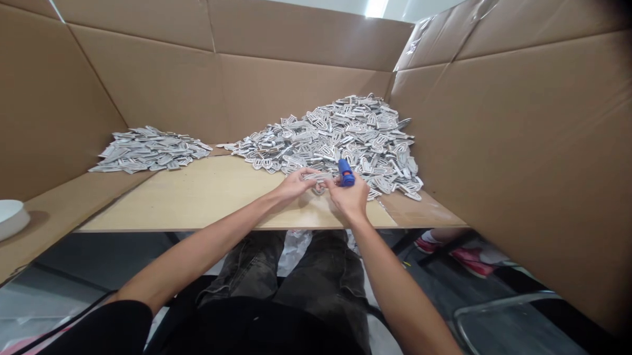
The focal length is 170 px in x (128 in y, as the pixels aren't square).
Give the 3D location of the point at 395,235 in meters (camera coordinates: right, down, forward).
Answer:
(0.576, 0.577, 1.327)

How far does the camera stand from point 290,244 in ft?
3.230

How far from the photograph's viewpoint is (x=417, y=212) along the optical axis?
1.557 ft

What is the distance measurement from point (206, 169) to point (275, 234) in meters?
0.364

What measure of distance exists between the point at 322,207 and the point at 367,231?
0.141m

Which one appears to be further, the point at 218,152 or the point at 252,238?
the point at 218,152

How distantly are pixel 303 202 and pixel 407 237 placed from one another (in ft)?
2.175

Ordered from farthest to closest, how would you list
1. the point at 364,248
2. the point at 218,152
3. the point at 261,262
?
the point at 218,152 > the point at 261,262 > the point at 364,248

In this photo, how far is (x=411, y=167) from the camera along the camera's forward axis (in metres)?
0.589

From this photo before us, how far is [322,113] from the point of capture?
69.4cm

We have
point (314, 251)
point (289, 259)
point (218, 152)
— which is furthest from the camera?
point (289, 259)

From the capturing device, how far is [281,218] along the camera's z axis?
37.5 centimetres

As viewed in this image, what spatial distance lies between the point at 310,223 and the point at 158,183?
1.457ft

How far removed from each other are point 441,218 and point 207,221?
563 mm

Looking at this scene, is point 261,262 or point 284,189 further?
point 261,262

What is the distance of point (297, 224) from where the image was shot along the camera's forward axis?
0.367 m

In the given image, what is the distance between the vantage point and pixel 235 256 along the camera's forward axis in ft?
1.333

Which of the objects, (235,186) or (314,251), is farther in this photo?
(314,251)

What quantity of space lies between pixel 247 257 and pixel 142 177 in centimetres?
42.8

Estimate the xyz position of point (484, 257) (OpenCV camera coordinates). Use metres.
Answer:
(1.022, 0.655, 1.168)

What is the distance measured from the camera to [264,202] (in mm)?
328

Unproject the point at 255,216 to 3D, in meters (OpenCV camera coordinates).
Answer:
(-0.118, 0.100, 0.311)

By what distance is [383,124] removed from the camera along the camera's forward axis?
658mm
